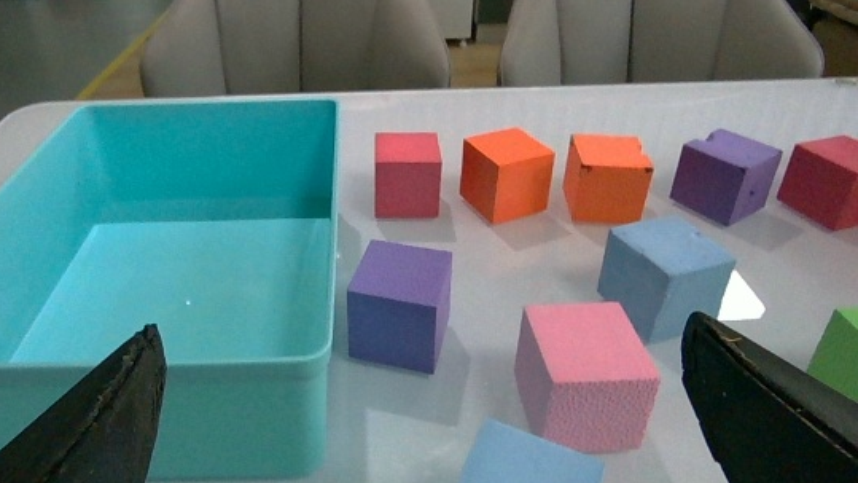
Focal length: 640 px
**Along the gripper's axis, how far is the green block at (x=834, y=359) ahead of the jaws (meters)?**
Ignoring sideways offset, the green block at (x=834, y=359) is ahead of the fingertips along the approach axis by 0.202m.

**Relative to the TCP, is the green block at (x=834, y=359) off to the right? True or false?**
True

